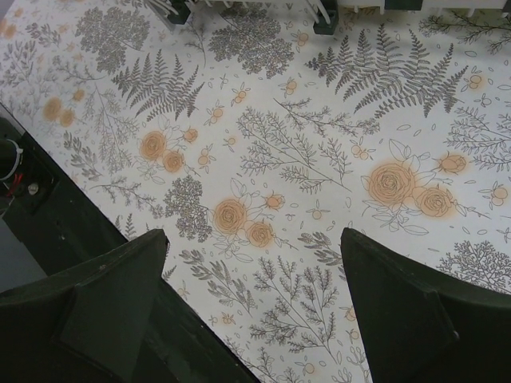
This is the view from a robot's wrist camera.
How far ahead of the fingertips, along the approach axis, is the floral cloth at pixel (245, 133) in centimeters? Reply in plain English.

That'd be 21cm.

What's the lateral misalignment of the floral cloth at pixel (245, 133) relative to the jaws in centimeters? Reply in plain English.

Should be 1cm to the left.

